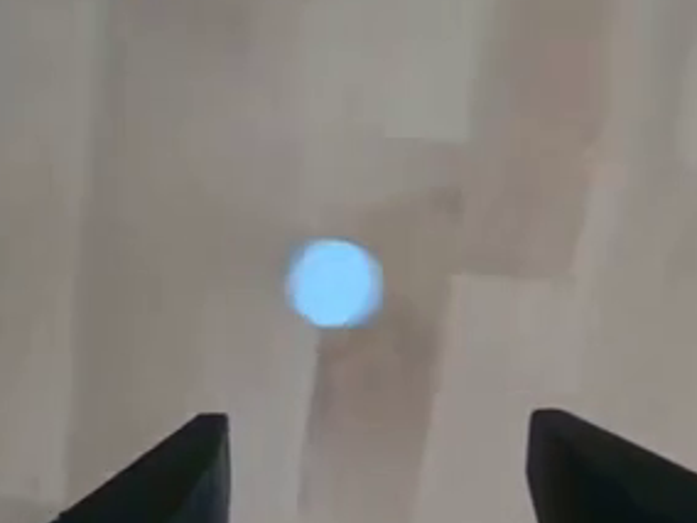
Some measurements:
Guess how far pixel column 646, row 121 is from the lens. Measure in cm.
approx. 31.6 centimetres
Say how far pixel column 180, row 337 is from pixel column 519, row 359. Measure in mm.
approx. 134 millimetres
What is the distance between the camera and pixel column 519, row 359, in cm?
approx. 31.8 centimetres
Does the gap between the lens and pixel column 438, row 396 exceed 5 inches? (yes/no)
yes
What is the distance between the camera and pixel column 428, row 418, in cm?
approx. 31.6 centimetres
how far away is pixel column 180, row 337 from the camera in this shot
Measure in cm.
approx. 30.0 centimetres
